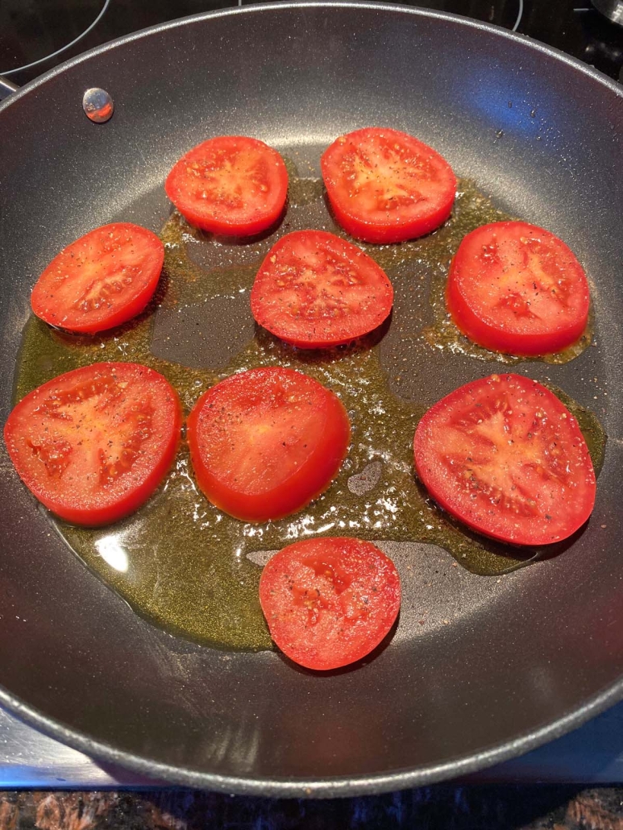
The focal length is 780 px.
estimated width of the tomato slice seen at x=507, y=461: 6.8 cm
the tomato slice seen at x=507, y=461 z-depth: 27.7 cm
